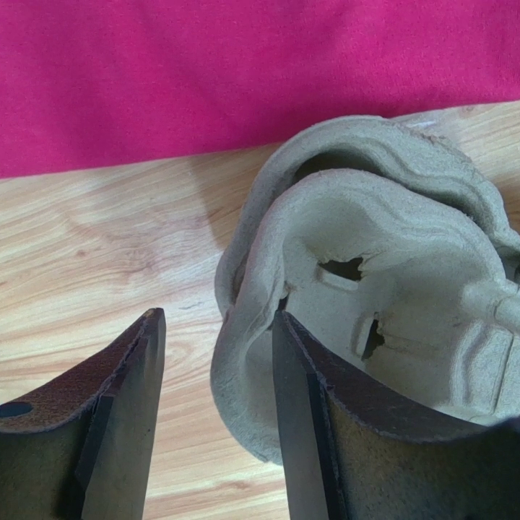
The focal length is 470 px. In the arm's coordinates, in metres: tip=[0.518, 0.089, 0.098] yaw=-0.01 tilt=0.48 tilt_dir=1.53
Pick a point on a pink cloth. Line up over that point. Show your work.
Pink cloth: pixel (68, 85)
Spot straight below the gripper: (218, 324)
Gap right in the picture ≈ -0.059 m
Gap up in the picture ≈ 0.068 m
Picture right, in the arm's axes = (cos(yaw), sin(yaw)) = (cos(-0.01), sin(-0.01)) = (1.000, -0.010)
Picture up, in the arm's axes = (-sin(yaw), cos(yaw)) = (0.010, 1.000)
Move = gap right * picture right + gap up * picture up = -0.059 * (1.000, -0.010) + 0.068 * (0.010, 1.000) = (-0.058, 0.069) m
Target = tip + move = (0.518, 0.089) + (-0.058, 0.069) = (0.460, 0.158) m
Length of the move = sqrt((-0.058)^2 + 0.069^2) = 0.090 m
Lined up already (within 0.02 m)? 0.090 >= 0.02, so no
